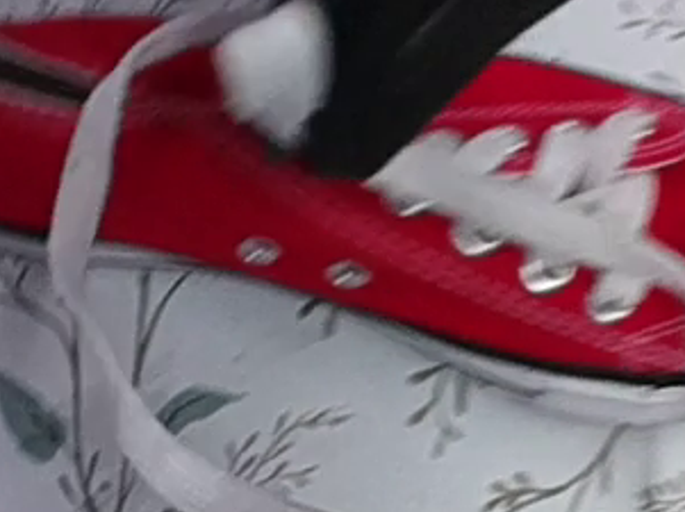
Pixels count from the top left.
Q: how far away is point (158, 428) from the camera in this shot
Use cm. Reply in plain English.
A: Point (158, 428) sits 18.8 cm from the camera.
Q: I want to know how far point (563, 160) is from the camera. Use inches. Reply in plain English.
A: In camera coordinates, point (563, 160) has a depth of 6.5 in.
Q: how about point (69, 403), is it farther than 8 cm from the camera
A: yes
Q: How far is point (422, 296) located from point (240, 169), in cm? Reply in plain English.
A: In the real scene, point (422, 296) and point (240, 169) are separated by 4.5 cm, point to point.
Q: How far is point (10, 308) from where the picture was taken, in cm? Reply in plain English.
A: Along the camera's viewing axis, point (10, 308) is 20.1 cm out.
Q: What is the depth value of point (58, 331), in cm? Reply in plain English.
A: Looking through the camera, point (58, 331) is about 19.9 cm away.
